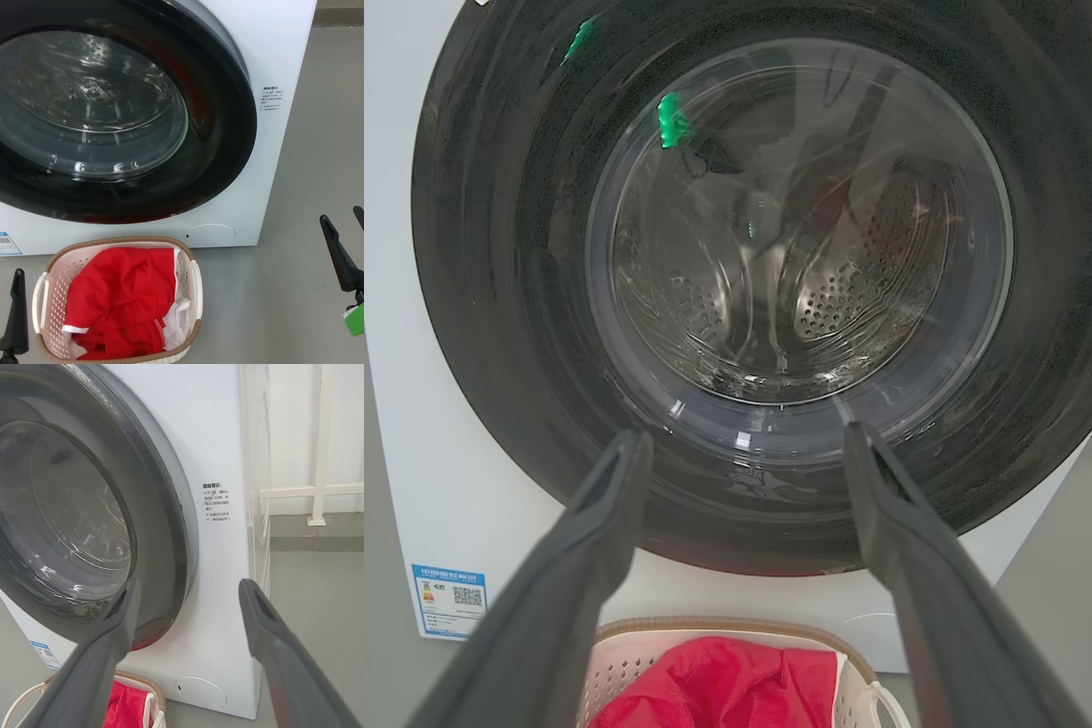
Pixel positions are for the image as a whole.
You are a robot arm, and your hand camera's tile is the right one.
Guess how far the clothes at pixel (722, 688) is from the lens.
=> Around 40.5 cm.
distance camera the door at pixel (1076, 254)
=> 28.5 cm or so.
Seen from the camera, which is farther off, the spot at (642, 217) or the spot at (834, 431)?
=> Probably the spot at (834, 431).
